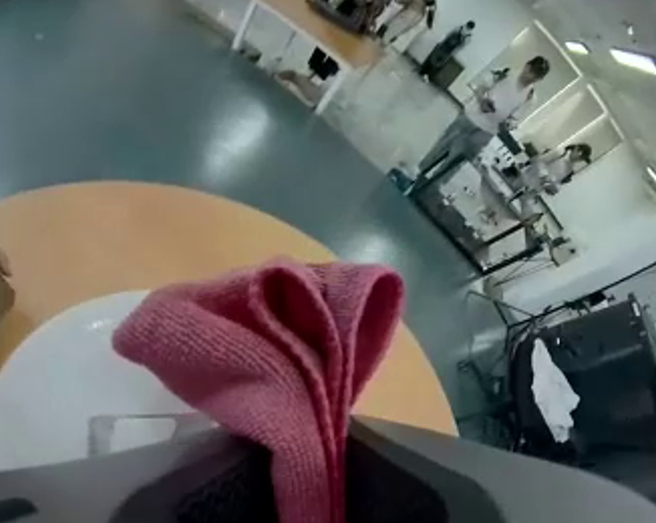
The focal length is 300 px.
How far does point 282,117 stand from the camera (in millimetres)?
2039

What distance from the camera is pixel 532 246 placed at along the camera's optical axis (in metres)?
2.201

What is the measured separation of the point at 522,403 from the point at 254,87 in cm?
261.8

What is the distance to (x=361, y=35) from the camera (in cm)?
238.1

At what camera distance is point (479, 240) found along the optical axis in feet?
8.585

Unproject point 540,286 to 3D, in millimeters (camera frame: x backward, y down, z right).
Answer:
(-2311, 211, 1810)

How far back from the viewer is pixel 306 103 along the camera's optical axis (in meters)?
2.290

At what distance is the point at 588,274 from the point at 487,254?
33.95 inches

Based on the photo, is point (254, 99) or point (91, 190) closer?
point (91, 190)

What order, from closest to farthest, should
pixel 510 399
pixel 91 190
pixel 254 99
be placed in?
1. pixel 91 190
2. pixel 510 399
3. pixel 254 99

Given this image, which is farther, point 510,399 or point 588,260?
point 588,260

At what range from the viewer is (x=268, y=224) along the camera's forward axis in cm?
49.5

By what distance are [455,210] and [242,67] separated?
2157 mm

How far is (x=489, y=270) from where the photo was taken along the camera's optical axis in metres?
2.463

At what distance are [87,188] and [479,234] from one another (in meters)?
2.874

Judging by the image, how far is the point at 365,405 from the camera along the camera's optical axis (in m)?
0.463

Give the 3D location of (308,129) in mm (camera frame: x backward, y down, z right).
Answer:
(-2124, -966, -136)

